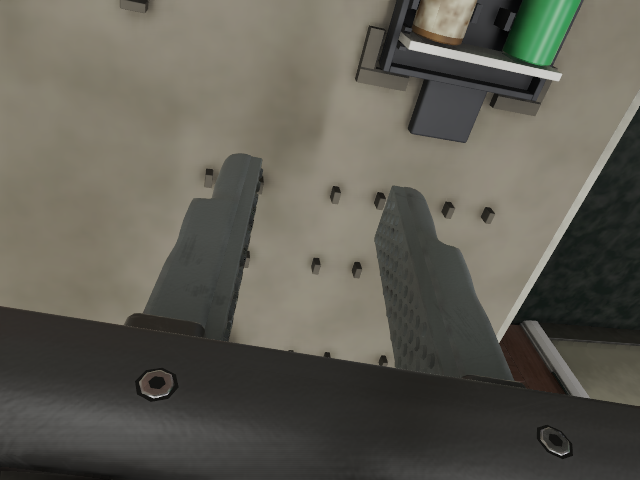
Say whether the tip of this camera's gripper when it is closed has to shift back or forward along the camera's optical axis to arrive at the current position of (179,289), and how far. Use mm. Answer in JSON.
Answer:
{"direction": "back", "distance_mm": 62}

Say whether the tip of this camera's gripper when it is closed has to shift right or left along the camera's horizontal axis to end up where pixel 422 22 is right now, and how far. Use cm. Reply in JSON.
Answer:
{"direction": "right", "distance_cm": 3.5}

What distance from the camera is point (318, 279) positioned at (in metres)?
0.251

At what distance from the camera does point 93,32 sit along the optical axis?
17.3 centimetres

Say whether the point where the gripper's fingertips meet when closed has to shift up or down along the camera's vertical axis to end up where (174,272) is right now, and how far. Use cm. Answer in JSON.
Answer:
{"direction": "down", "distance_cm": 1.8}

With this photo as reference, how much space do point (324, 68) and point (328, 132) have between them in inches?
1.03

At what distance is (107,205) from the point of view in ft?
0.695

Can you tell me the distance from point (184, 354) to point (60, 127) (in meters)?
0.162

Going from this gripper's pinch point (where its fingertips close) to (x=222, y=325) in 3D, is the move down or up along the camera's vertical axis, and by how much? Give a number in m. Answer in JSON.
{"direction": "down", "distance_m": 0.027}

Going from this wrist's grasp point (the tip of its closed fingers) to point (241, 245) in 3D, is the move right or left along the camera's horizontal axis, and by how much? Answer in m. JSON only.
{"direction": "left", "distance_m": 0.017}

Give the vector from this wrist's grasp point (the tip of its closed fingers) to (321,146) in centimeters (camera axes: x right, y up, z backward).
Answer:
(0.0, 2.7, -5.7)

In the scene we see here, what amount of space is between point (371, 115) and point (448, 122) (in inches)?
1.25

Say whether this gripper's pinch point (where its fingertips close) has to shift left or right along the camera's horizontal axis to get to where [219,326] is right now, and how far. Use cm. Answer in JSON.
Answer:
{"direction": "left", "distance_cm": 1.8}

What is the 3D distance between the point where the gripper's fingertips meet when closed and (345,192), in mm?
73

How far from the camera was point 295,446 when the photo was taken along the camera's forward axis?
0.055 meters

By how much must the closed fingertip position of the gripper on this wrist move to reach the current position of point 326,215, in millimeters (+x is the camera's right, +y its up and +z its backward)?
(3, -1, -77)

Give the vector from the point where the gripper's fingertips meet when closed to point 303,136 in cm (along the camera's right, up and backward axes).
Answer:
(-0.7, 3.0, -5.3)

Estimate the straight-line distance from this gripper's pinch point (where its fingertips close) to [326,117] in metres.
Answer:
0.062

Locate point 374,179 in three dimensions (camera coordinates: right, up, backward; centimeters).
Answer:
(2.4, 2.7, -22.2)

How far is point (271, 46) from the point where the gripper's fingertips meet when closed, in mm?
69
